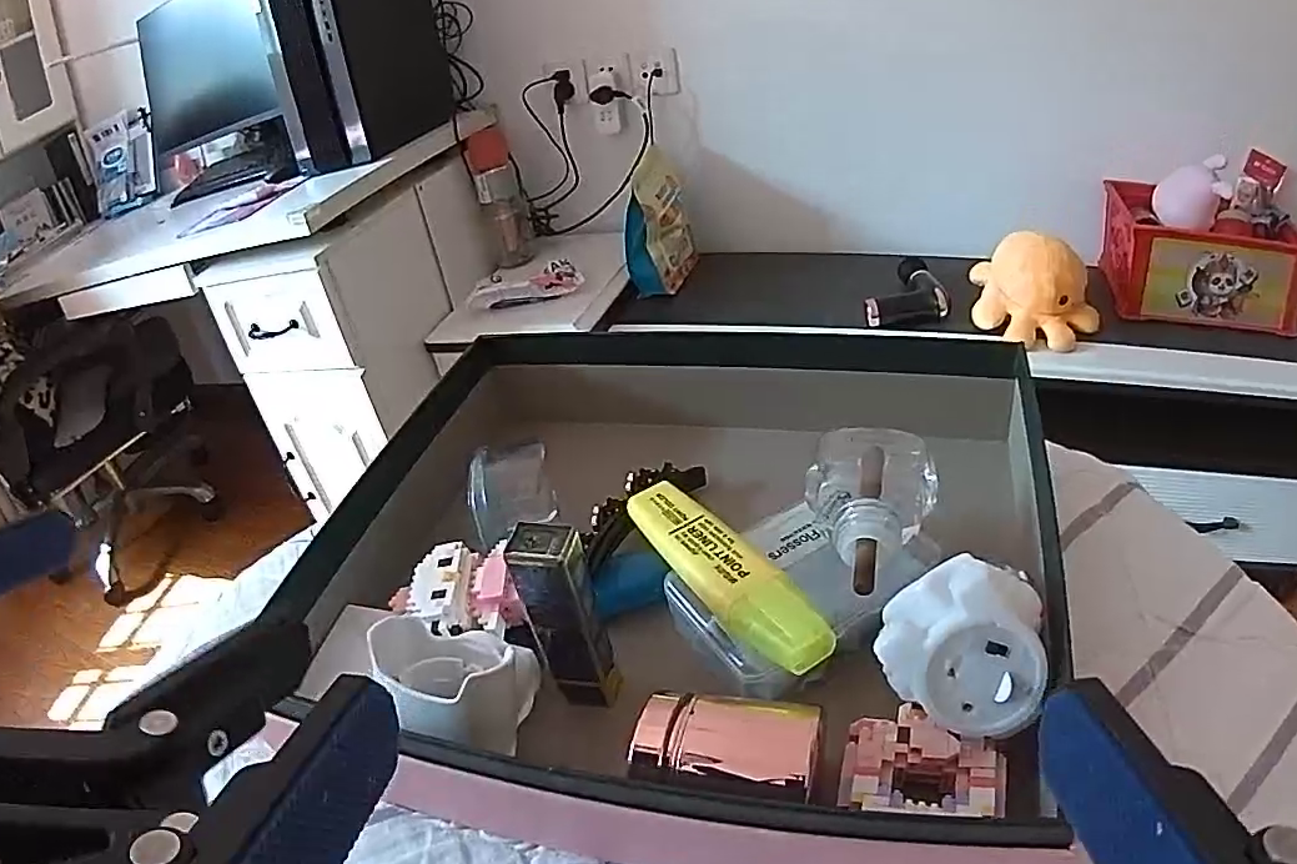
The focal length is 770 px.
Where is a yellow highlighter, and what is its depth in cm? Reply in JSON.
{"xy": [765, 613], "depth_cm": 23.5}
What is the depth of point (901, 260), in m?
1.276
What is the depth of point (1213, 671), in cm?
24.0
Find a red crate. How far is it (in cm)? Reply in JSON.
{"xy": [1216, 280], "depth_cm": 97.2}
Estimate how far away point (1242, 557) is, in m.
1.042
